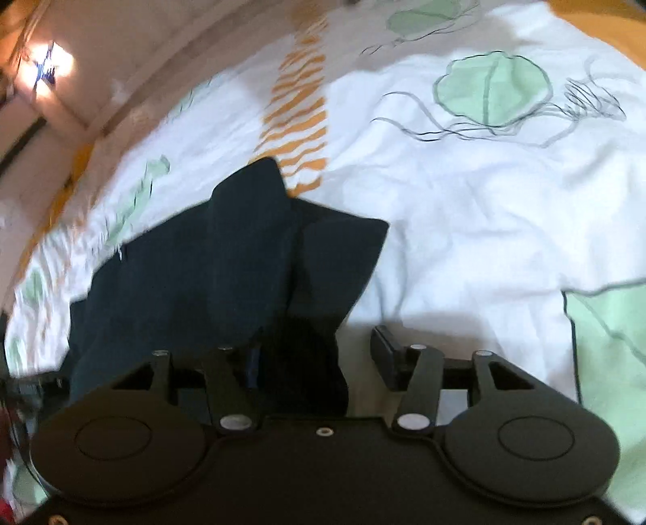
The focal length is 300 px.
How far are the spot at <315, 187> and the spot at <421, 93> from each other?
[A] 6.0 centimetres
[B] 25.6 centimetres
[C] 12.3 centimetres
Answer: C
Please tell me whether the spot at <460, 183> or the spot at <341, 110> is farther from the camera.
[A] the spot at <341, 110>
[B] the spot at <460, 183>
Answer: A
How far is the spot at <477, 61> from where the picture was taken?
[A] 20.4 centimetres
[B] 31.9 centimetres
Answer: A
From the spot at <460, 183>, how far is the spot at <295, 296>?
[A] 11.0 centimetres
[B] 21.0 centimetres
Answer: A
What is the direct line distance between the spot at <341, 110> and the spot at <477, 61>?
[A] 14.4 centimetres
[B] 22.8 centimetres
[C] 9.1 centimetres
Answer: A
